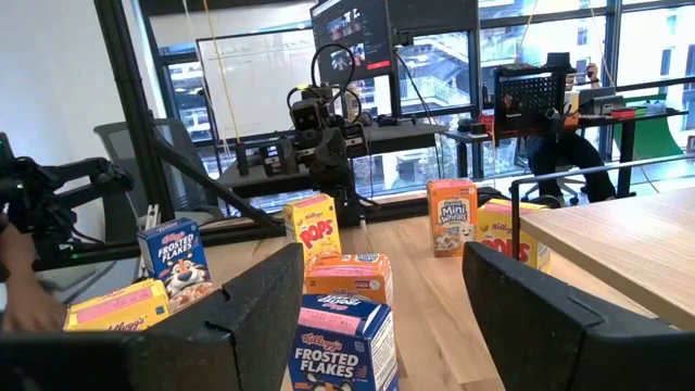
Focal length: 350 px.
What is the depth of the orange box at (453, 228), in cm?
59.7
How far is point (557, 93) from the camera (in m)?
2.251
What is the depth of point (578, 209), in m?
0.323
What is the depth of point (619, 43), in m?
3.399
